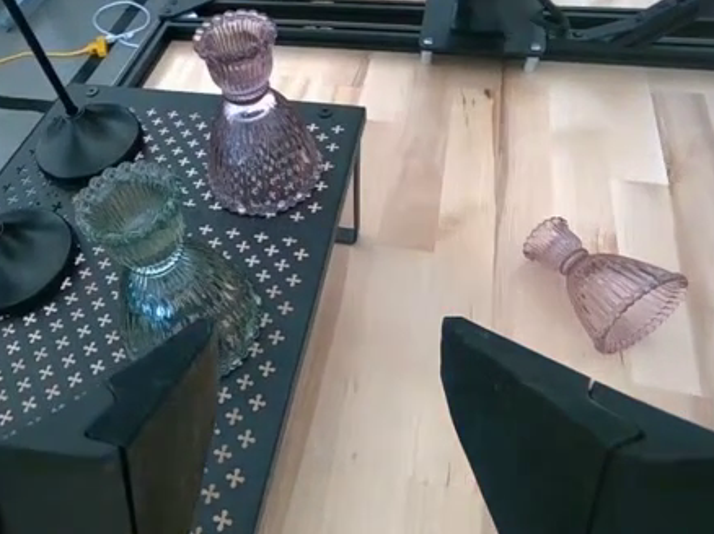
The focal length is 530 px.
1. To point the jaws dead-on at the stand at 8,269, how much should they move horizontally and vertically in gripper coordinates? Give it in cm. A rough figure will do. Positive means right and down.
[-15, 4]
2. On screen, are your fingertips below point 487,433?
no
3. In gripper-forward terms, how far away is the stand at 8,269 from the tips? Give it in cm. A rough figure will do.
15
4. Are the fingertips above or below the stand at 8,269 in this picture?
below
